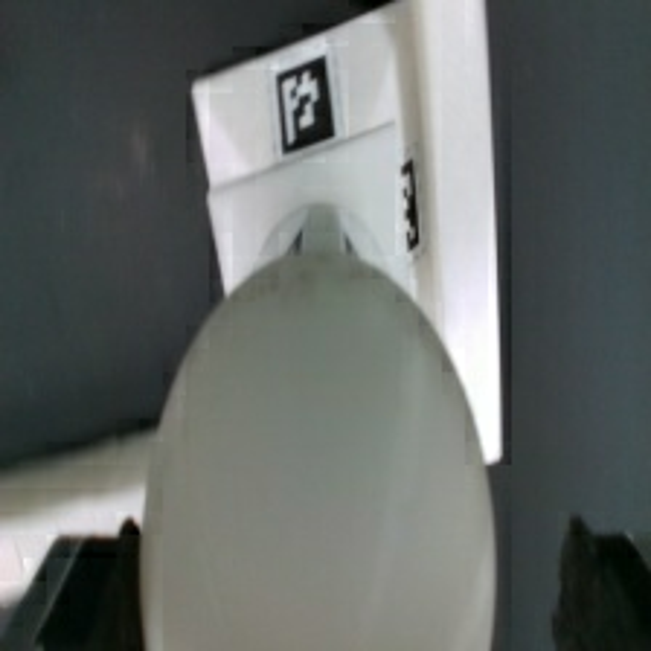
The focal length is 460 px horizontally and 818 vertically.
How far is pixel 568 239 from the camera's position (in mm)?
203

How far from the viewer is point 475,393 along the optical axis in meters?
0.186

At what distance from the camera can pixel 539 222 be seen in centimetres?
20.1

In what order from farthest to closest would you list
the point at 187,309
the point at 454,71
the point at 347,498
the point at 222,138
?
1. the point at 187,309
2. the point at 222,138
3. the point at 454,71
4. the point at 347,498

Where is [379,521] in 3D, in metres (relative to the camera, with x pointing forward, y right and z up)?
(0.075, 0.008, -0.018)

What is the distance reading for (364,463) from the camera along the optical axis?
0.248ft

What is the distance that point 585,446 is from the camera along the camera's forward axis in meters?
0.224

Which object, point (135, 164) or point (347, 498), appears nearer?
point (347, 498)

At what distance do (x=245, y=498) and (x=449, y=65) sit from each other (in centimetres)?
11.9

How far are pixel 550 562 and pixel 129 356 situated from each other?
217 millimetres

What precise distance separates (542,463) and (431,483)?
175 millimetres

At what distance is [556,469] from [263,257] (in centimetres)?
16.7

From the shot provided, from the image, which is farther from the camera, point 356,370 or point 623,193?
point 623,193

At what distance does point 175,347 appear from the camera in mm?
214

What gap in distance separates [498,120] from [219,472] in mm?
159

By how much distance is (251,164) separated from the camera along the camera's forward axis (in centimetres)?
17.9

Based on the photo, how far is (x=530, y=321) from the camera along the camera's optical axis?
0.691ft

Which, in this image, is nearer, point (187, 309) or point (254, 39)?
point (254, 39)

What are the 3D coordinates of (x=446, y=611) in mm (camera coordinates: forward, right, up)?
(75, 19, -27)

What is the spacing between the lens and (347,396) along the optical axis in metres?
0.076

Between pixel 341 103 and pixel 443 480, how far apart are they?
0.115 metres

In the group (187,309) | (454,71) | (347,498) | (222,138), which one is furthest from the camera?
(187,309)

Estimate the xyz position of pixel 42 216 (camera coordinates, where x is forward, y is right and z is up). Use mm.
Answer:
(201, -125, 25)
